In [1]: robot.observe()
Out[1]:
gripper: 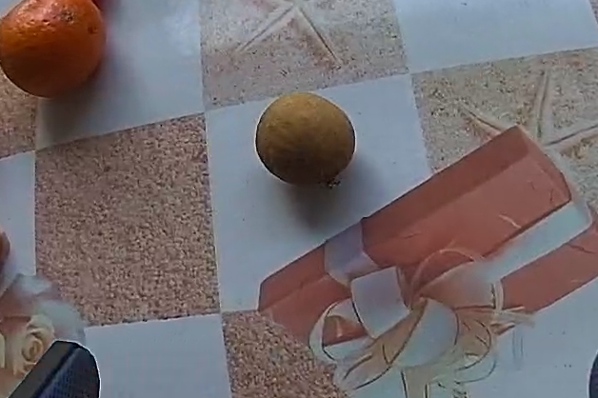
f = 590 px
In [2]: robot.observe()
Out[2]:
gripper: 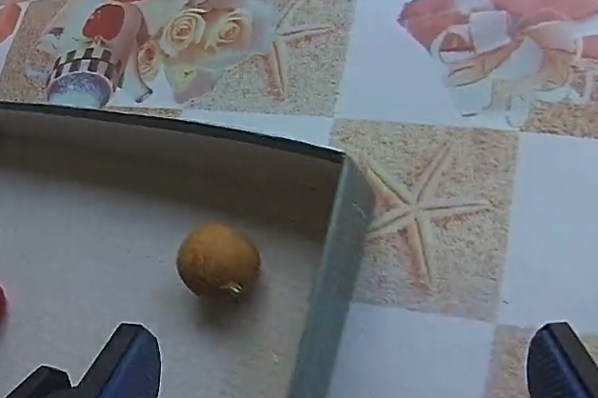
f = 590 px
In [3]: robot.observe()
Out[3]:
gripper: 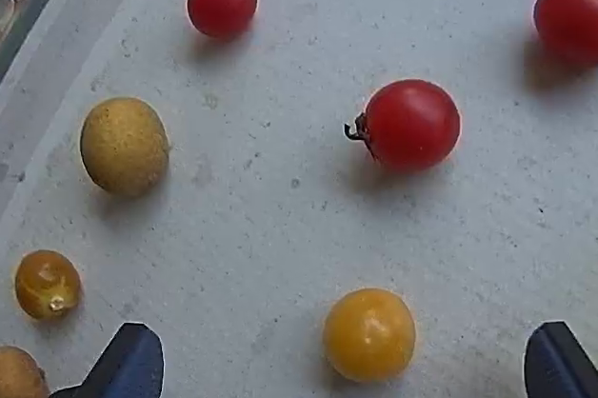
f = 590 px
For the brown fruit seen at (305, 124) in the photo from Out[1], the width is 2.8 centimetres.
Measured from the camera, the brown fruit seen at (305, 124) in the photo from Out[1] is 15.7 centimetres away.
